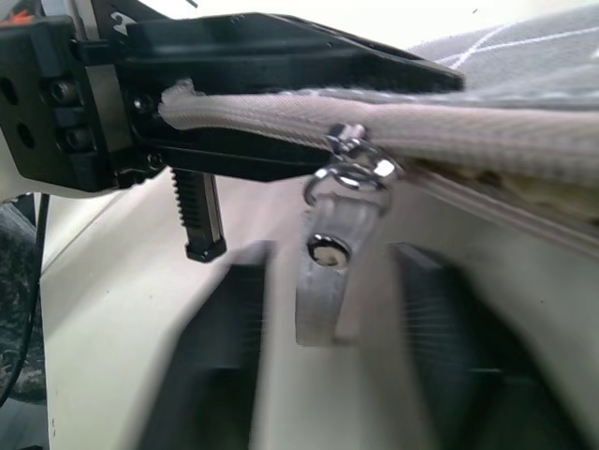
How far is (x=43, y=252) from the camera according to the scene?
290mm

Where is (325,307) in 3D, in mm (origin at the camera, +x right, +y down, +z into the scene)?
(7, 19, 83)

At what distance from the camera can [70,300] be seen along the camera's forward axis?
22.3cm

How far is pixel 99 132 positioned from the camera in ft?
0.307

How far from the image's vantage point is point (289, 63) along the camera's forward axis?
7.6cm

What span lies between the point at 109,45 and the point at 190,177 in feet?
0.124

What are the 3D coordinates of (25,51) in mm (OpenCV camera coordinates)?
(-59, -38, 81)

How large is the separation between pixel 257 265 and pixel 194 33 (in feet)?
0.173

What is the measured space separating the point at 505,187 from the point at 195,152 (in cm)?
7.2

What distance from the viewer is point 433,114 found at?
0.061 metres

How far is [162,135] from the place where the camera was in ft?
0.315

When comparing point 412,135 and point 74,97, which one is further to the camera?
point 74,97

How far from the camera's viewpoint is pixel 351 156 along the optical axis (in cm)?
6.7

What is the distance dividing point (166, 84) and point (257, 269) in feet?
0.161

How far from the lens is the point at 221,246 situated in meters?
0.125

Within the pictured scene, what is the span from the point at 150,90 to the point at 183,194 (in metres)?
0.028

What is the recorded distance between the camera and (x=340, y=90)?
71 millimetres

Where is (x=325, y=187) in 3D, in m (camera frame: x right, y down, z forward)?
(0.006, -0.007, 0.069)

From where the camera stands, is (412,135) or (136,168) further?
(136,168)

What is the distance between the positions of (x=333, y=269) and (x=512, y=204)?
0.034 meters
